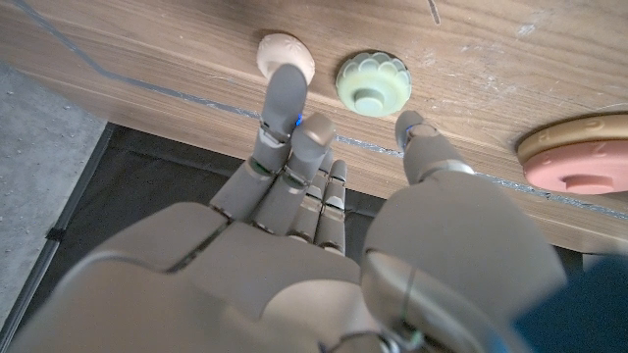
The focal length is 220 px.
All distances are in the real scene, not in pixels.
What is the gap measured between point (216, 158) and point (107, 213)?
10.59 inches

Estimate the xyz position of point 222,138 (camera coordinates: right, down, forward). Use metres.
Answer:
(-0.192, -0.085, 0.441)

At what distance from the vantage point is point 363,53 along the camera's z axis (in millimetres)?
168

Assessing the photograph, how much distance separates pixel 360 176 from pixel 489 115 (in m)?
0.25

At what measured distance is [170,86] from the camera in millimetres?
299

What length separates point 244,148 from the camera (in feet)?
1.52

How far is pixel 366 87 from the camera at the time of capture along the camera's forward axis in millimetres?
177

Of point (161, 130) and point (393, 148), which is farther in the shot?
point (161, 130)

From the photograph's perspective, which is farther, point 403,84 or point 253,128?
point 253,128

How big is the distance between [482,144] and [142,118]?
58.7 cm

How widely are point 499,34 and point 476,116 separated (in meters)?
0.08

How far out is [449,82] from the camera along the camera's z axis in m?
0.18

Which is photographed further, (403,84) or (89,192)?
(89,192)

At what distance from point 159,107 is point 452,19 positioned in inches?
16.84

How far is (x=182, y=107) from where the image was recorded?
35.1 cm

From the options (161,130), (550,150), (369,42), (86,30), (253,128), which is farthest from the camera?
(161,130)

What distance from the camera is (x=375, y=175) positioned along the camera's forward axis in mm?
415

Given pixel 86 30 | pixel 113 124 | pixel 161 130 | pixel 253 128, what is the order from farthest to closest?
pixel 113 124 > pixel 161 130 > pixel 253 128 > pixel 86 30

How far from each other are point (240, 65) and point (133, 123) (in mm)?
440

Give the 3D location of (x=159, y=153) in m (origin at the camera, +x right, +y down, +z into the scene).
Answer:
(-0.387, -0.070, 0.537)

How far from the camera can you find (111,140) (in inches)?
21.55

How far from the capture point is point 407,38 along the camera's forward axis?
0.15 m

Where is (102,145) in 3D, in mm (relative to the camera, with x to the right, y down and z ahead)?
(-533, -89, 544)
